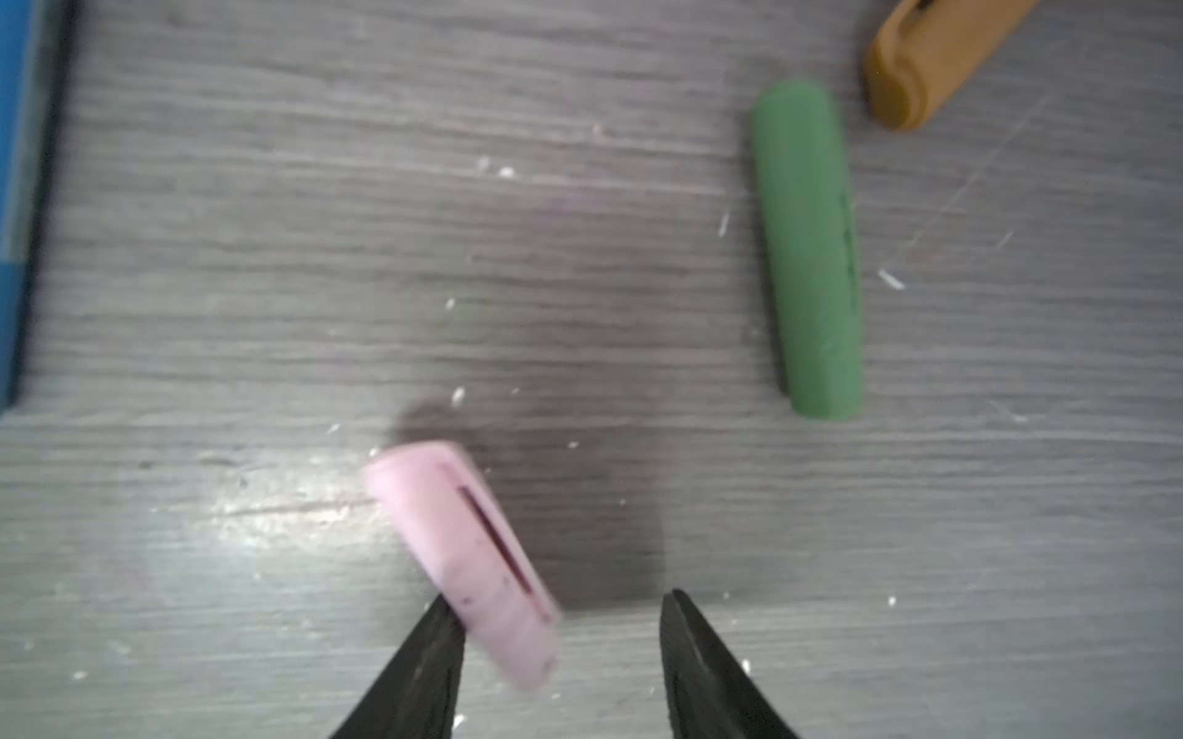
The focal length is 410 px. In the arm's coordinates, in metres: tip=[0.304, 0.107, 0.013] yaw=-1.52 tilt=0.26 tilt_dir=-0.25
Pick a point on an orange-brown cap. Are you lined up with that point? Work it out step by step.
Orange-brown cap: pixel (927, 58)
Where the gripper would land: (571, 596)
Gap right in the image ≈ 0.058 m
Gap up in the image ≈ 0.103 m
Image right, in the arm's axes = (cos(yaw), sin(yaw)) = (cos(-1.52), sin(-1.52)) = (0.051, -0.999)
Image up, in the arm's axes = (-sin(yaw), cos(yaw)) = (0.999, 0.051)
Move = gap right × image right + gap up × image up = 0.058 × (0.051, -0.999) + 0.103 × (0.999, 0.051) = (0.106, -0.053) m
Goal = tip + move = (0.304, 0.107) + (0.106, -0.053) = (0.410, 0.054) m
Distance to move = √(0.106² + (-0.053)²) = 0.119 m
Lined up (within 0.02 m)? 0.119 ≥ 0.02, so no
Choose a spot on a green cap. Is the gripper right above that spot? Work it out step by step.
Green cap: pixel (810, 249)
Where the gripper would land: (571, 596)
Gap right in the image ≈ 0.042 m
Gap up in the image ≈ 0.074 m
Image right, in the arm's axes = (cos(yaw), sin(yaw)) = (cos(-1.52), sin(-1.52)) = (0.051, -0.999)
Image up, in the arm's axes = (-sin(yaw), cos(yaw)) = (0.999, 0.051)
Move = gap right × image right + gap up × image up = 0.042 × (0.051, -0.999) + 0.074 × (0.999, 0.051) = (0.076, -0.038) m
Goal = tip + move = (0.304, 0.107) + (0.076, -0.038) = (0.380, 0.069) m
Distance to move = √(0.076² + (-0.038)²) = 0.085 m
Lined up (within 0.02 m)? 0.085 ≥ 0.02, so no
